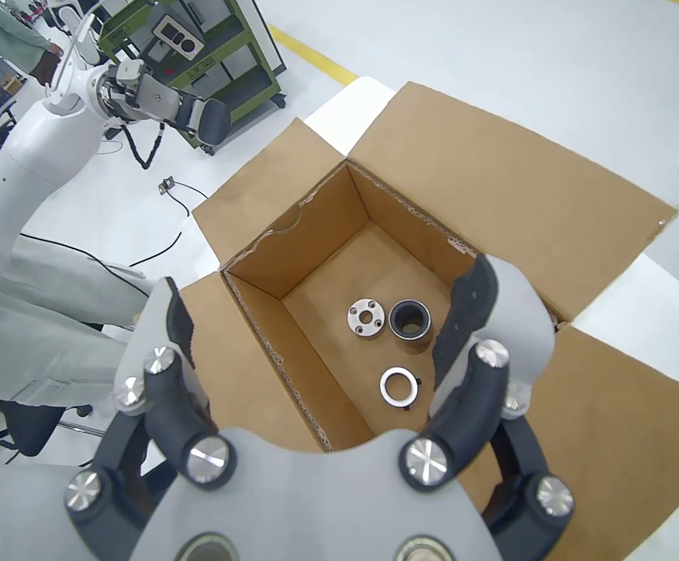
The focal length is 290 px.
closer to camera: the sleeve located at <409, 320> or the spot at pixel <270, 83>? The sleeve located at <409, 320>
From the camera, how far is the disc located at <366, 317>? 0.452 m
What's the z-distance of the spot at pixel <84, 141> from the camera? 0.370 m
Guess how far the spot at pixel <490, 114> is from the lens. 0.283 m
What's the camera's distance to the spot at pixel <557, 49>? 1.188 m
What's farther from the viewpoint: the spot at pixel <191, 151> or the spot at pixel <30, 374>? The spot at pixel <191, 151>
